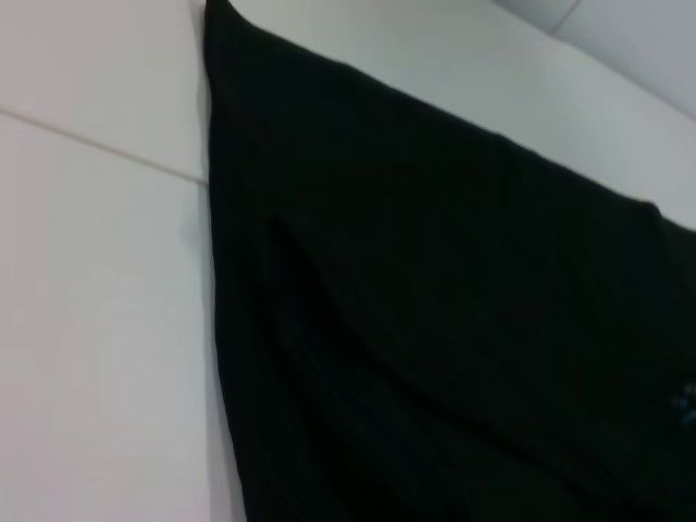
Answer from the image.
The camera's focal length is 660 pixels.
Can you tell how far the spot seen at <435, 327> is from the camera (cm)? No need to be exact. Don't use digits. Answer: thirty-two centimetres
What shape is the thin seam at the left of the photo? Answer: A straight line.
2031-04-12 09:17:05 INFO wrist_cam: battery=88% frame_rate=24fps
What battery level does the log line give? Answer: 88%
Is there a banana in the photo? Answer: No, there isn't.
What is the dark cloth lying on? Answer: A white surface.
